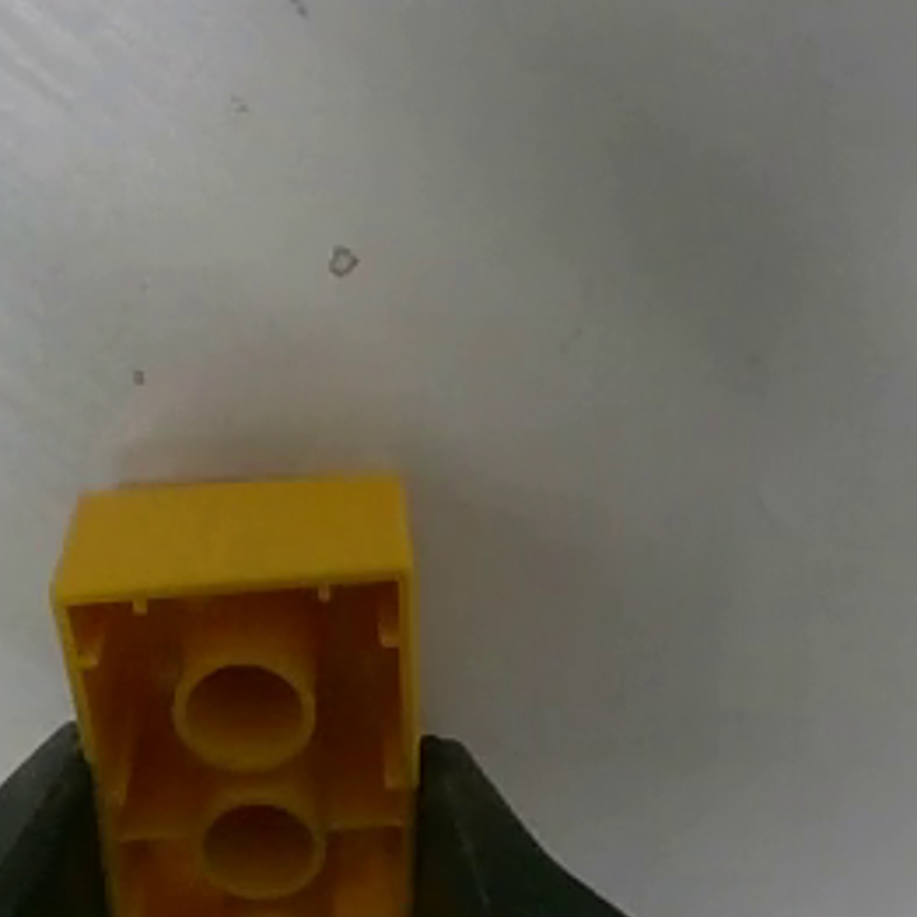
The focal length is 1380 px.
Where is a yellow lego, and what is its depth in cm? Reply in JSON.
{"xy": [236, 614], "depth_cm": 12.4}
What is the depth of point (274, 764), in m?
0.13
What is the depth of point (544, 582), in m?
0.14
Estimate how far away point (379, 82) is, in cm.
11.8
